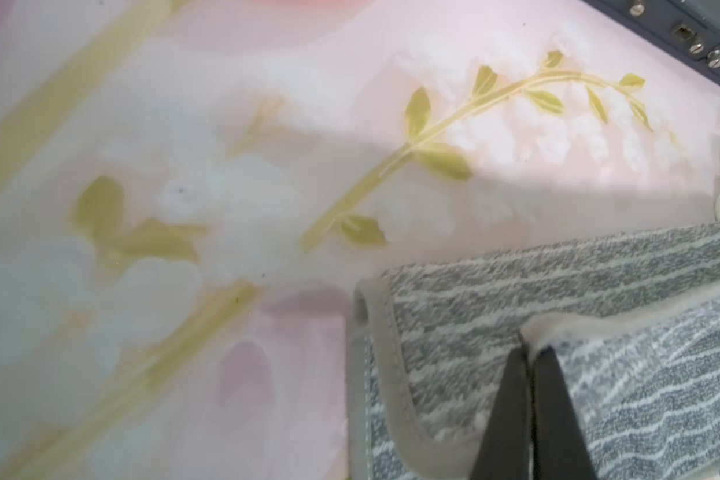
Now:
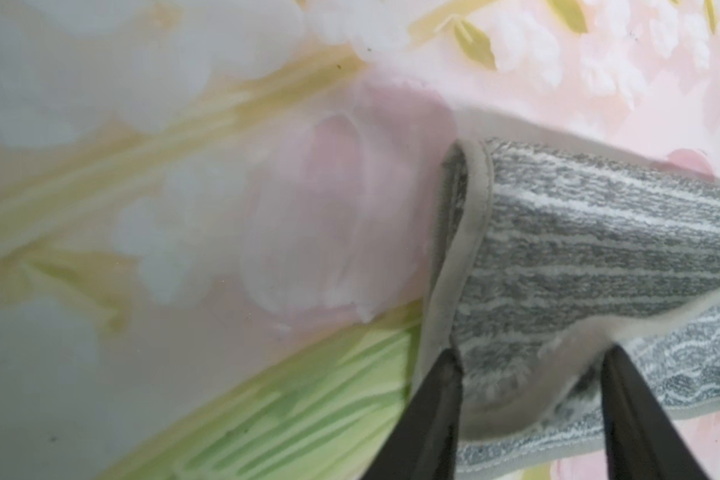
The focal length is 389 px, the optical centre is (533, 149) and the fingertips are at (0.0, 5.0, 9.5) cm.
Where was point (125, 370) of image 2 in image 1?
out of view
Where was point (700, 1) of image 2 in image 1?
[585, 101]
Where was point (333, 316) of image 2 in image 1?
out of view
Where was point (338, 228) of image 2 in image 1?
[255, 441]
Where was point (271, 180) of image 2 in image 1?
[187, 421]
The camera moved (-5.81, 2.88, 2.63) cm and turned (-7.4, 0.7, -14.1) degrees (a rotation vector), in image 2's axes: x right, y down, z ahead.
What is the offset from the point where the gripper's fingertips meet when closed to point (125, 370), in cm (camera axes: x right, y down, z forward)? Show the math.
In image 1: out of view, so can't triangulate
Estimated depth ≈ 9.0 cm
Right of the camera ≈ -9.5 cm
Down from the camera ≈ 4.8 cm
From the fingertips = (right, down, depth) − fingertips = (-9.5, 4.8, 9.0) − (0.0, 5.0, 9.5) = (-9.5, -0.2, -0.5) cm
Would closing now pinch that exact spot? no
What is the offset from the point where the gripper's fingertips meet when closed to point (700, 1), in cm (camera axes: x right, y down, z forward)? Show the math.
In image 1: (585, 101)
Lens distortion: small
With the camera's turn undone = (585, 101) rotated by (7.4, -0.7, 14.1) degrees = (598, 64)
Parallax in x = 598 − 700 = -102 px
Pixels from centre = 598 − 533 = 65 px
Depth = (focal length × move right − pixels from centre × move ahead) / parallax = (389 × (-5.81) − 65 × 2.63) / (-102) = (-2260.09 − 170.95) / (-102) = -2431.04 / (-102) = 23.8 cm
Right of the camera ≈ 10.2 cm
Down from the camera ≈ -8.5 cm
From the fingertips = (right, down, depth) − fingertips = (10.2, -8.5, 23.8) − (0.0, 5.0, 9.5) = (10.2, -13.5, 14.3) cm
Would closing now pinch that exact spot? no
